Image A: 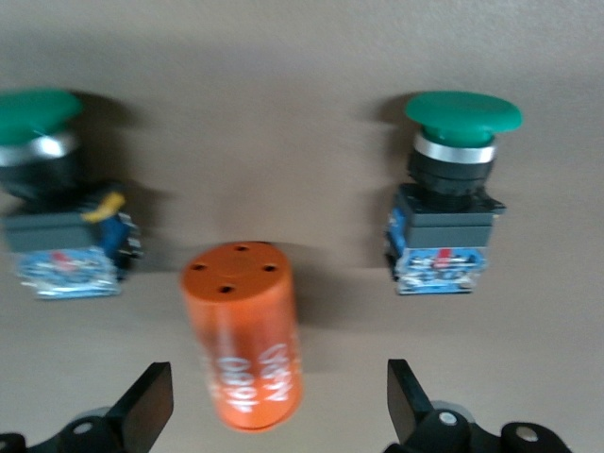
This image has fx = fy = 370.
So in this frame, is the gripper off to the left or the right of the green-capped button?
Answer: left
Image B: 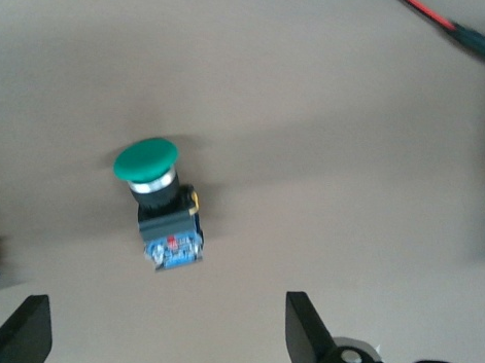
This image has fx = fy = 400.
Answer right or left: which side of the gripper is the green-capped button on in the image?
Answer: left
